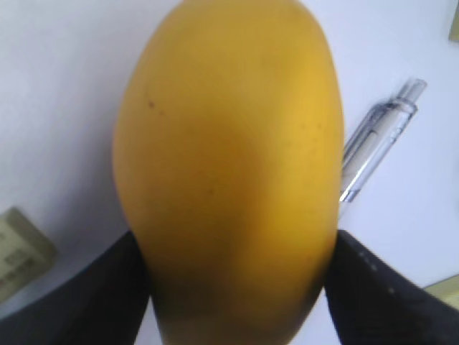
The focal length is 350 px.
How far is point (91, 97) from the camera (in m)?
0.110
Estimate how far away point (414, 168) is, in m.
0.166
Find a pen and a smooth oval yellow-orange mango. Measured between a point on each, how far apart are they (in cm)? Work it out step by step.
Pen: pixel (388, 118), depth ≈ 14.1 cm
Smooth oval yellow-orange mango: pixel (228, 136), depth ≈ 7.0 cm
Gap in the image plane ≈ 6.4 cm
Depth gap = 14.1 - 7.0 = 7.1 cm
Distance = √(gap in the image plane² + depth gap²) = √(6.4² + 7.1²) = 9.6 cm
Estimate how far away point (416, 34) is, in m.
0.145
